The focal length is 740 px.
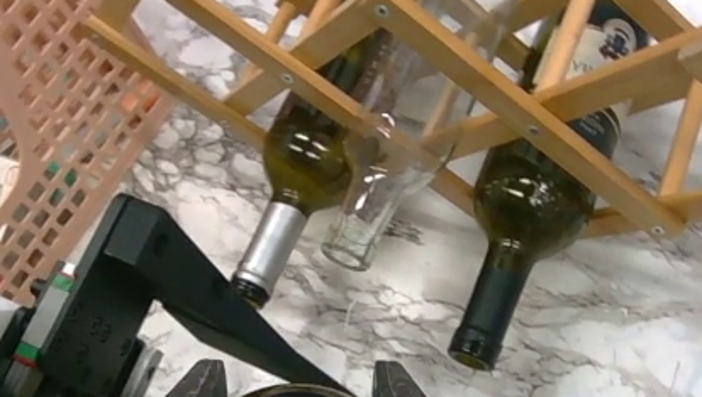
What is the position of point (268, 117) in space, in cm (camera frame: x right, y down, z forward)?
(-7.0, -6.6, 62.7)

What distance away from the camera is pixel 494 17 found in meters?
0.488

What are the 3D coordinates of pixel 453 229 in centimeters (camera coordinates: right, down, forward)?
(7.7, 2.5, 55.7)

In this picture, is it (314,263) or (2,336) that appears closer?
(2,336)

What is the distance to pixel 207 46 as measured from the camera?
0.709 metres

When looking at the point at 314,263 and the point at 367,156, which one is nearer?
the point at 367,156

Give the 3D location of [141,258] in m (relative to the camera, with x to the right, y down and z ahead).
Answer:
(-0.065, 0.019, 0.226)

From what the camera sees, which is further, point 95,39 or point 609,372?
point 95,39

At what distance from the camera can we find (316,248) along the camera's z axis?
57.3 centimetres

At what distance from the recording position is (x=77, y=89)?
57.4 cm

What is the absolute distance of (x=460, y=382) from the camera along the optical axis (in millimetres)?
496

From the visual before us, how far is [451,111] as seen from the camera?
42.9cm

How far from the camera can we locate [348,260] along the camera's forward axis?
1.346 feet

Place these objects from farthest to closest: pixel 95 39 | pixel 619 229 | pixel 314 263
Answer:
1. pixel 314 263
2. pixel 95 39
3. pixel 619 229

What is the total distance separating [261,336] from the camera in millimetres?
265

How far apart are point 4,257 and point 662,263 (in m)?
0.487

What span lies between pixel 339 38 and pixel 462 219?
7.87 inches

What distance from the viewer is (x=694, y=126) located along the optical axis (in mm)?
460

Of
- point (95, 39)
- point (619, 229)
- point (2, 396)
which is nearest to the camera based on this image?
point (2, 396)

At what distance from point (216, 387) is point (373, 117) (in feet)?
0.982

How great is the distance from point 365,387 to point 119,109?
1.029 feet

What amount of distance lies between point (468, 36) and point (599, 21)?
8.2 centimetres

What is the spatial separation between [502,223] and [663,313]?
14.0 cm
